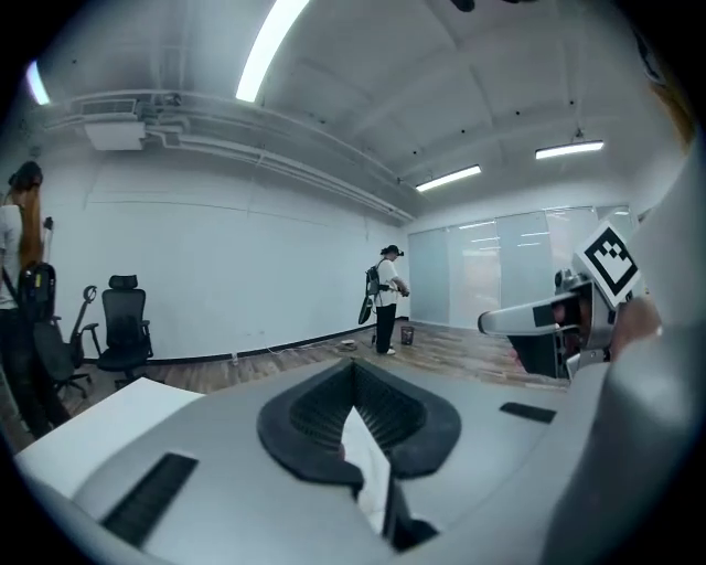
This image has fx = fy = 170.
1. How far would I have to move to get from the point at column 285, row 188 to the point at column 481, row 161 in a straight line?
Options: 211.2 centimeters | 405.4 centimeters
405.4 centimeters
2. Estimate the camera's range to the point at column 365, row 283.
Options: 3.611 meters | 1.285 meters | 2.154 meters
3.611 meters
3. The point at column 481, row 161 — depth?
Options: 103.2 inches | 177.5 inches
103.2 inches
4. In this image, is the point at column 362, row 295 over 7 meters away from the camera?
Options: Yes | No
No
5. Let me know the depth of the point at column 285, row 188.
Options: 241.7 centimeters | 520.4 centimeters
241.7 centimeters
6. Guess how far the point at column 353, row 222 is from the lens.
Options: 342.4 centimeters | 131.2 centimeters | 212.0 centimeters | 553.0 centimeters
342.4 centimeters
